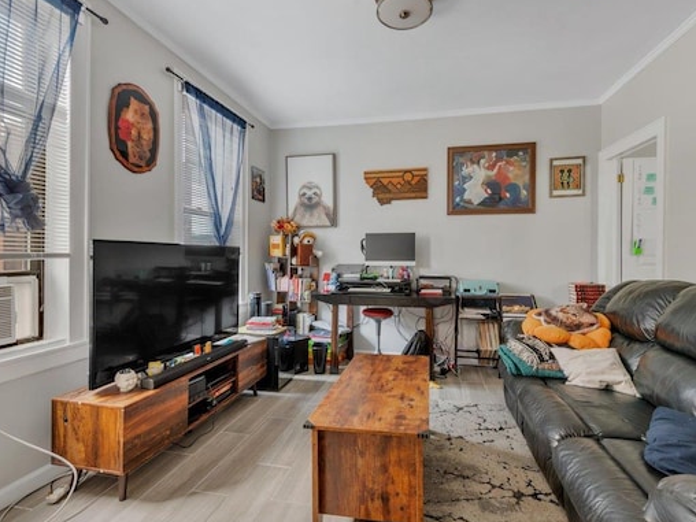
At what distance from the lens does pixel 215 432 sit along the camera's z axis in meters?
2.38

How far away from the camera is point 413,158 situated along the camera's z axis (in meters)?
3.84

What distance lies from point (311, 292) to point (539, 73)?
10.1 feet

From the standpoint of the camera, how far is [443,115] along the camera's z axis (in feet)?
12.2

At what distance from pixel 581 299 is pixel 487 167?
1.65m

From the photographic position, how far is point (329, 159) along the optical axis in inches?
160

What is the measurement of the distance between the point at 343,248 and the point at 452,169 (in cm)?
155

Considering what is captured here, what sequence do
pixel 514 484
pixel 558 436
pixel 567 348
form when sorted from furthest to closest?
pixel 567 348
pixel 514 484
pixel 558 436

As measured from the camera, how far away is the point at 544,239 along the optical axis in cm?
350

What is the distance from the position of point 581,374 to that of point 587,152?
103 inches

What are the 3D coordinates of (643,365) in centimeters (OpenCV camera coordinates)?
(161, 57, 175)

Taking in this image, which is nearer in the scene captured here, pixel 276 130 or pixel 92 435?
pixel 92 435

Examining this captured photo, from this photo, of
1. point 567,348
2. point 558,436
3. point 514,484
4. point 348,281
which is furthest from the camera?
point 348,281

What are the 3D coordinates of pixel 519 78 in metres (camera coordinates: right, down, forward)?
(1.57, -1.66, 2.95)

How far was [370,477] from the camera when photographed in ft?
4.62

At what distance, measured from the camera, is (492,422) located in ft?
7.73

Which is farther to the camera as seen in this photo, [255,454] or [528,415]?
[255,454]

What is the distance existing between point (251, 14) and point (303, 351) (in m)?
2.83

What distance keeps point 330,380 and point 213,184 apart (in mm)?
2089

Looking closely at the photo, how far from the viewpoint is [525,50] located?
2507mm

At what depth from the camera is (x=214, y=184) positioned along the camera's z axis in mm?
3061

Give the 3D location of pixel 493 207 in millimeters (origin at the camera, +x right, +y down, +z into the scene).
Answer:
(1611, -589, 3609)
